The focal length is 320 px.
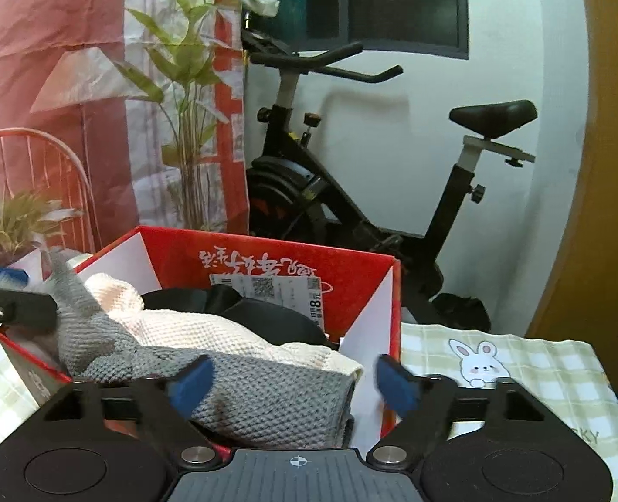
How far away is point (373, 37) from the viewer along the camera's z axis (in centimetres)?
110.4

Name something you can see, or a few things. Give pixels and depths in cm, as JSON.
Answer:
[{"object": "red cardboard box", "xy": [354, 279], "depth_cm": 32.2}, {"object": "tall green plant", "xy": [184, 109], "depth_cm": 72.9}, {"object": "cream waffle-weave towel", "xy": [188, 331], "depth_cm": 23.0}, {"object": "white shipping label", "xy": [266, 290], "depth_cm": 35.0}]

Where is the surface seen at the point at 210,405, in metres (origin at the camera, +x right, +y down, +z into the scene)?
(-0.051, 0.079, 0.149)

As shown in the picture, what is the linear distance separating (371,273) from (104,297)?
0.827 ft

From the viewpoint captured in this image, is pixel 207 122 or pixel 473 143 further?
pixel 207 122

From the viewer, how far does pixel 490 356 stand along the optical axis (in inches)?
14.16

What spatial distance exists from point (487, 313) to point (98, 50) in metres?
1.49

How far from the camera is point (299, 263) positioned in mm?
330

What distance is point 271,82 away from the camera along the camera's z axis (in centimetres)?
106.2

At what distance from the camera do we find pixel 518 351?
0.37m

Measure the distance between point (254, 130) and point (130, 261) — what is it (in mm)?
873

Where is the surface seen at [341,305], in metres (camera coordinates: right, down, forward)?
(0.034, 0.057, 0.337)

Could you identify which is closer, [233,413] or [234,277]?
[233,413]

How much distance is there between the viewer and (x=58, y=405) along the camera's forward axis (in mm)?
60

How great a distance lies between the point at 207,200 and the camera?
0.89 meters

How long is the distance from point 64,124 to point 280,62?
510 millimetres

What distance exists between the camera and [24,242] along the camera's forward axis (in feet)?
1.46

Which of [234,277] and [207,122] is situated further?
[207,122]
